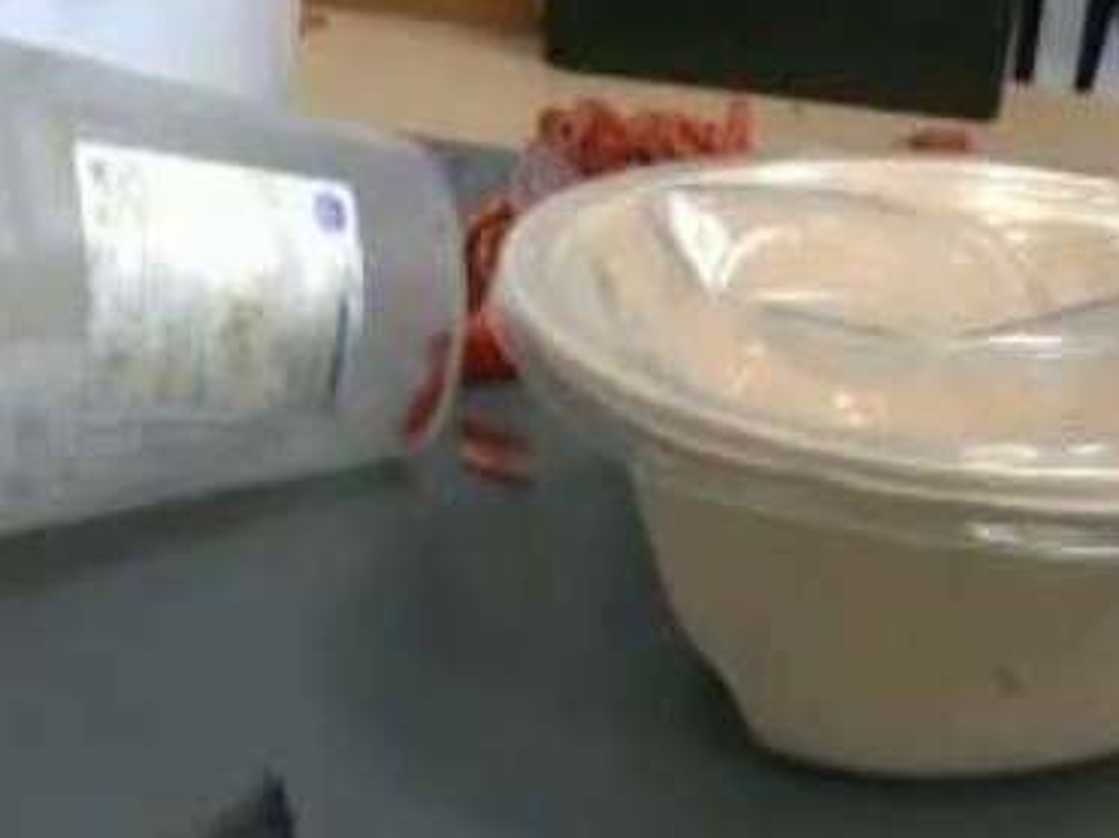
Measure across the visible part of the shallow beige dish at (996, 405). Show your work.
True size ≈ 13.1 cm
Edge pixels: (996, 167), (996, 772)
Size in pixels = 772 - 167 = 605 px
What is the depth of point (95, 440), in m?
0.29
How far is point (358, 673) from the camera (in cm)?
29.5
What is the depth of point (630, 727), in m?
0.29
